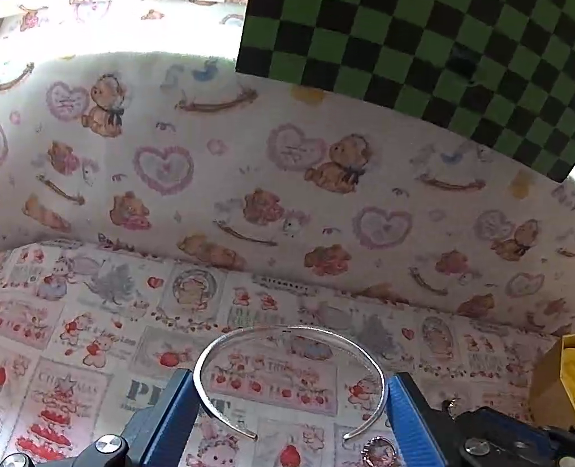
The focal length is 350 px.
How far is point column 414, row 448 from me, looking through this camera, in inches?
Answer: It's 3.1 inches away.
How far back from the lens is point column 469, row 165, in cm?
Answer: About 16.9 centimetres from the camera.
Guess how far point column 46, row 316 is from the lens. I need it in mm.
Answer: 174 millimetres or so.
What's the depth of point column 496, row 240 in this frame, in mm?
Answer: Around 198 millimetres.
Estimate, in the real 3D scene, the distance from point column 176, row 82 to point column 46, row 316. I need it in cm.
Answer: 15.7 centimetres
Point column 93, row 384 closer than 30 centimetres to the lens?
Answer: yes
